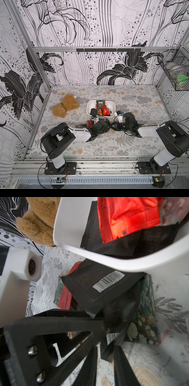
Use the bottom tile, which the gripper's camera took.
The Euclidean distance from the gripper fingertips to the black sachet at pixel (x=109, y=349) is 0.03 meters.
